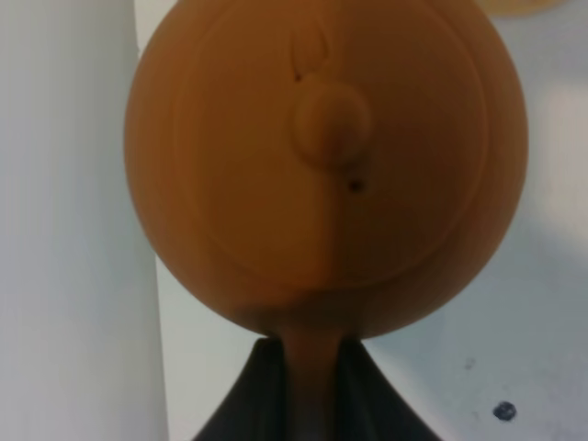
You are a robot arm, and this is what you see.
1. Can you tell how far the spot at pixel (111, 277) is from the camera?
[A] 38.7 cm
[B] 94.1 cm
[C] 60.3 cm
[A] 38.7 cm
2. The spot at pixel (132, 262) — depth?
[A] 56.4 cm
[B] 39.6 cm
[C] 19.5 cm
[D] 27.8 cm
[B] 39.6 cm
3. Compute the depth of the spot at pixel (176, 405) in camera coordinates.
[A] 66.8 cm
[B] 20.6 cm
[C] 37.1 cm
[C] 37.1 cm
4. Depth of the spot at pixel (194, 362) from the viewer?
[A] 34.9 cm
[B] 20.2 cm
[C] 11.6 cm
[A] 34.9 cm
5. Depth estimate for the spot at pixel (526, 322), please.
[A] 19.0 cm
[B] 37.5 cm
[A] 19.0 cm
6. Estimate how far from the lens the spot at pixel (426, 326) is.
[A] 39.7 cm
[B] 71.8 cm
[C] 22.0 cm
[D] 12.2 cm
[C] 22.0 cm
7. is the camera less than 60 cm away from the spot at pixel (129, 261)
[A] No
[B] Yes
[B] Yes
